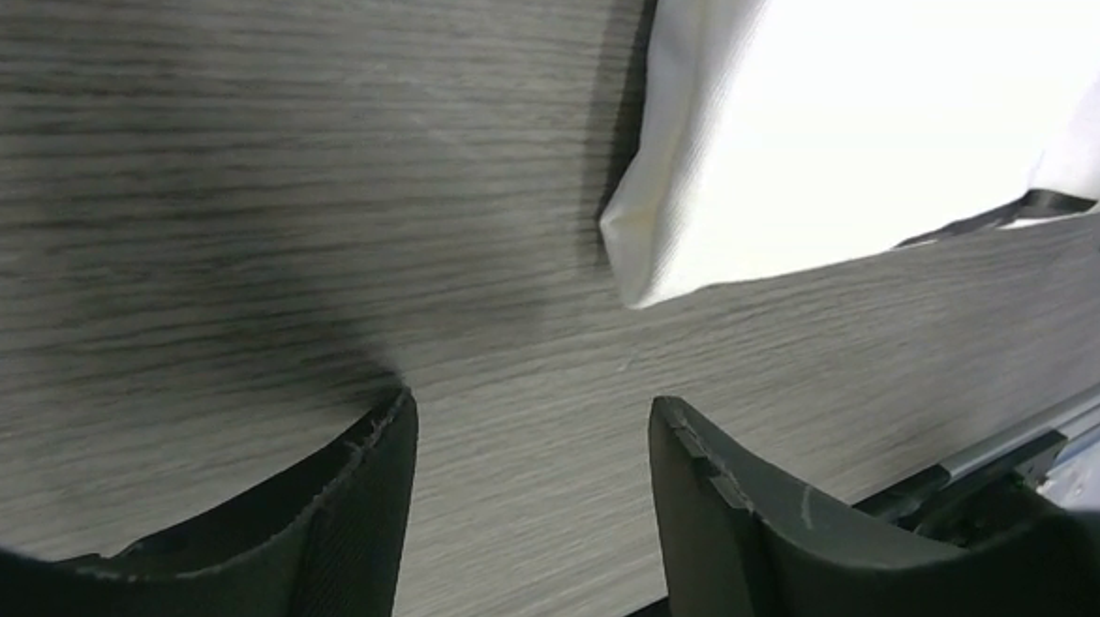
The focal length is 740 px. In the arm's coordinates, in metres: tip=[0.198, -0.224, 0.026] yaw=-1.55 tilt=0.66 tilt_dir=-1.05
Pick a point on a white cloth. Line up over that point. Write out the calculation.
White cloth: at (900, 45)
Spot straight below the gripper: (496, 368)
Offset right in the picture: about 0.079 m
Offset up in the picture: about 0.063 m
Picture right, in the arm's axes = (cos(yaw), sin(yaw)) = (cos(-1.55), sin(-1.55)) = (0.021, -1.000)
Picture up, in the arm's axes = (-sin(yaw), cos(yaw)) = (1.000, 0.021)
Move = offset right * picture right + offset up * picture up = 0.079 * (0.021, -1.000) + 0.063 * (1.000, 0.021) = (0.065, -0.078) m
Target = tip + move = (0.198, -0.224) + (0.065, -0.078) = (0.263, -0.302) m
Length of the move = sqrt(0.065^2 + (-0.078)^2) = 0.102 m
Already lined up (within 0.02 m)? 0.102 >= 0.02, so no
